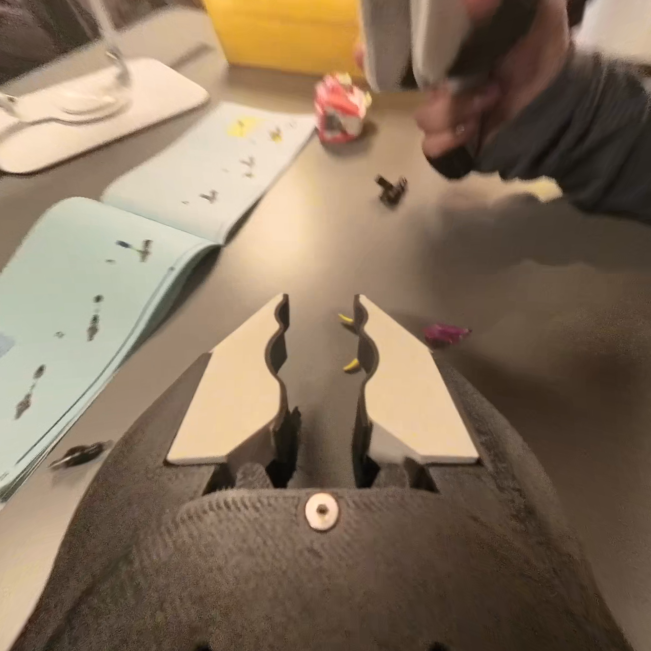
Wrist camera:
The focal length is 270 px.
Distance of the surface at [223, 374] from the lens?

Roughly 3 in.

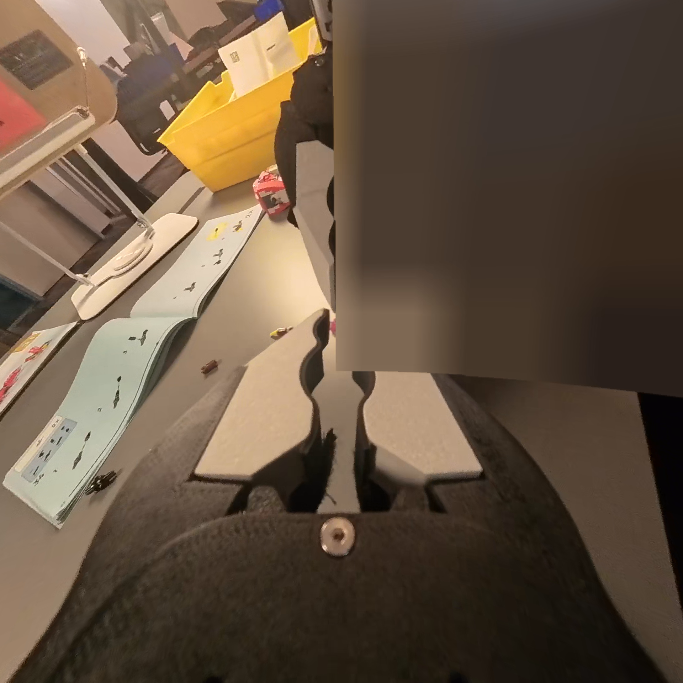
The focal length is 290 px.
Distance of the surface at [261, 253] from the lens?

Roughly 13 in.

